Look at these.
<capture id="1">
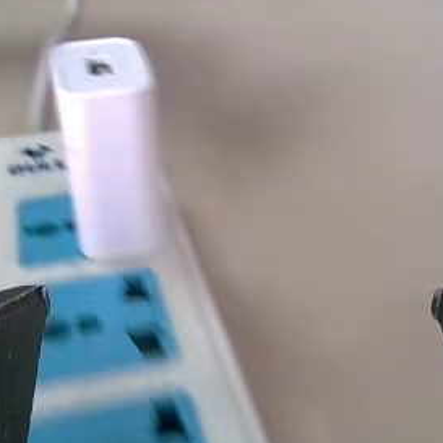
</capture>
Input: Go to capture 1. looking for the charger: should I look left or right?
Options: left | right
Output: left
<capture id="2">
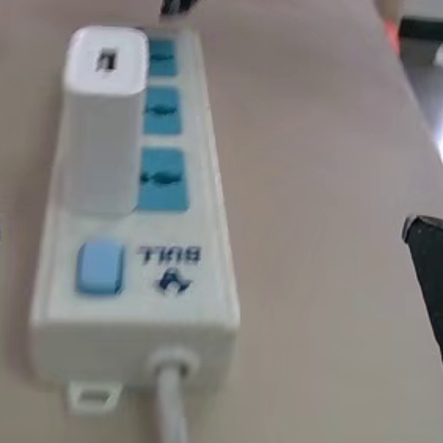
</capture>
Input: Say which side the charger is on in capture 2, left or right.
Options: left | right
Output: left
